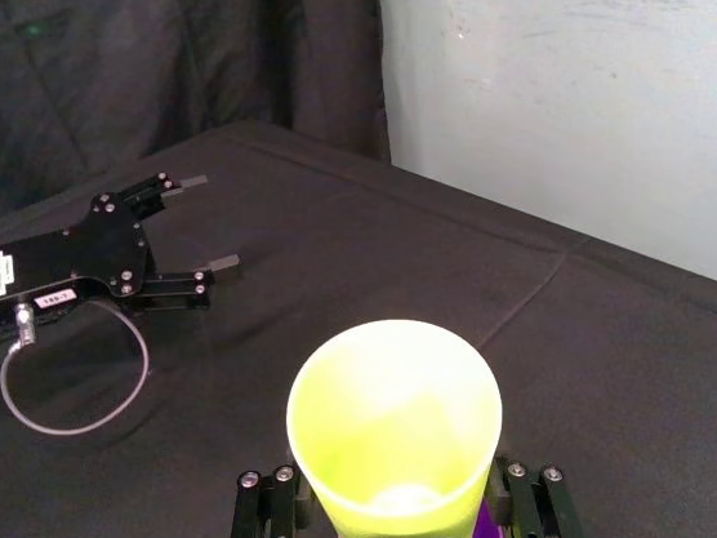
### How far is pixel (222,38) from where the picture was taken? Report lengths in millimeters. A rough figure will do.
723

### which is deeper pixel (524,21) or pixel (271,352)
pixel (524,21)

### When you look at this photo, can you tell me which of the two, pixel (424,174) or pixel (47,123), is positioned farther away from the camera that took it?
pixel (424,174)

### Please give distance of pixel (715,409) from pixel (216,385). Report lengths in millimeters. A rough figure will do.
335

